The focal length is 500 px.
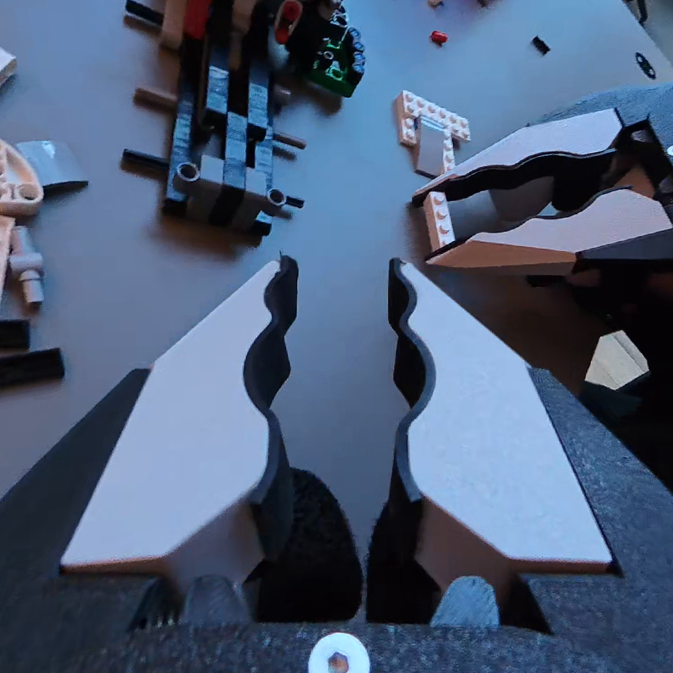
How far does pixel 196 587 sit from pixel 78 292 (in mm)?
127

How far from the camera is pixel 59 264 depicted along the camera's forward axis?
0.524 ft

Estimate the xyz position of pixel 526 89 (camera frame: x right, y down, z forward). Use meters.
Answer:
(0.140, -0.183, 0.359)

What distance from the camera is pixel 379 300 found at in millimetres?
222

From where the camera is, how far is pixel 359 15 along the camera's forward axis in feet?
0.935

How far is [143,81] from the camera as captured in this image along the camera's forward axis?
0.645ft

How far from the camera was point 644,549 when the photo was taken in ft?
0.213

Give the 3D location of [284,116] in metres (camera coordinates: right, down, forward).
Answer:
(-0.024, -0.103, 0.229)

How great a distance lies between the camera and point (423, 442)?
80 millimetres

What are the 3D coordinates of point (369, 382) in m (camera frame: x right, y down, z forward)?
(0.013, 0.018, 0.205)

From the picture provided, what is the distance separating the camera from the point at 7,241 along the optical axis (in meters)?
0.150

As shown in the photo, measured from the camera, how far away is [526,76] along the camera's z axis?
36.5 centimetres

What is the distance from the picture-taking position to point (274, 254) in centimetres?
20.2
